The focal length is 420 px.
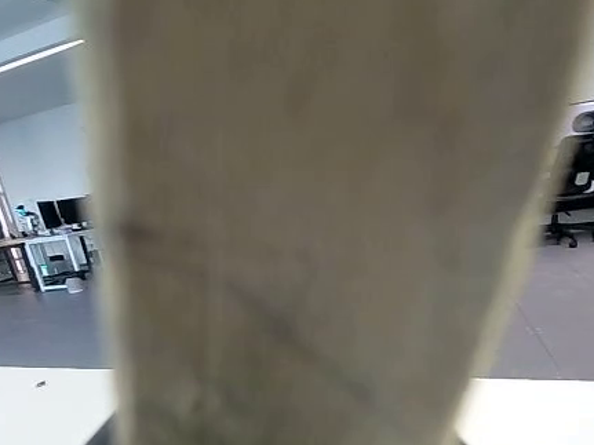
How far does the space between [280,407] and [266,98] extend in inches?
1.37

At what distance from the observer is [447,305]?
0.159 ft

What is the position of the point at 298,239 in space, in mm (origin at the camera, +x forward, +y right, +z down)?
(46, 0, 2)

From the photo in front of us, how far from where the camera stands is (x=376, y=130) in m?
0.05

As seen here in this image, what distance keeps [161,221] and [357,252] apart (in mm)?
22

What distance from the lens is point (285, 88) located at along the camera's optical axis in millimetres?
44

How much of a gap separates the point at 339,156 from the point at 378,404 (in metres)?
0.03

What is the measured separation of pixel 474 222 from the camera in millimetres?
48

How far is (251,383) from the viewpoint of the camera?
4.8cm

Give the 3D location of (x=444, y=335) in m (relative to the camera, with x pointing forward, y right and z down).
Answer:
(0.049, 0.018, 0.013)

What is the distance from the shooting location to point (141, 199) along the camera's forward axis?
4.5cm

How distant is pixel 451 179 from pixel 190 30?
0.03 metres

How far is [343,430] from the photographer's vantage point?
0.05 metres

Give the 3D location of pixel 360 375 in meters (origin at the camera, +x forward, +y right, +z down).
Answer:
(0.049, 0.008, 0.019)

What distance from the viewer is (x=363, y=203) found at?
0.151ft

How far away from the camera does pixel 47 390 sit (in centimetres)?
49.4
